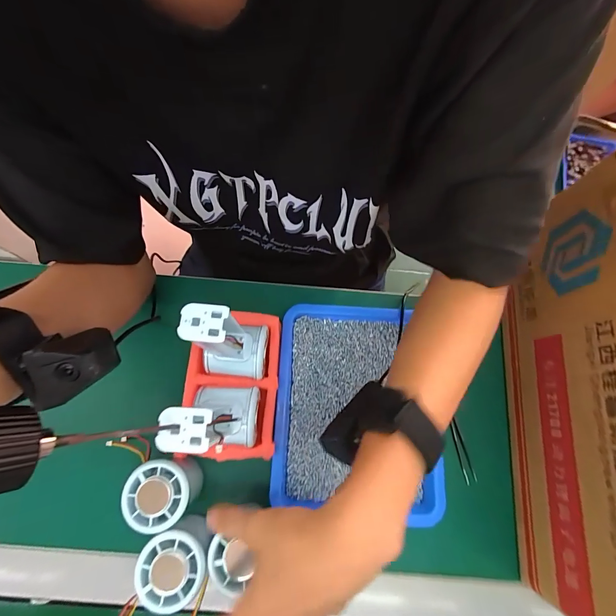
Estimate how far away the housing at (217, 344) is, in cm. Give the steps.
Edges: (176, 333), (268, 333)
Real size ≈ 7.8 cm
Apparent size = 268 - 176 = 92 px
Focal length ≈ 320 px
Depth = focal length * real size / apparent size = 320 * 7.8 / 92 = 27.1 cm
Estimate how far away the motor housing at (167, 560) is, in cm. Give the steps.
Edges: (178, 522), (178, 612)
Real size ≈ 8.0 cm
Apparent size = 612 - 522 = 90 px
Depth = focal length * real size / apparent size = 320 * 8.0 / 90 = 28.4 cm
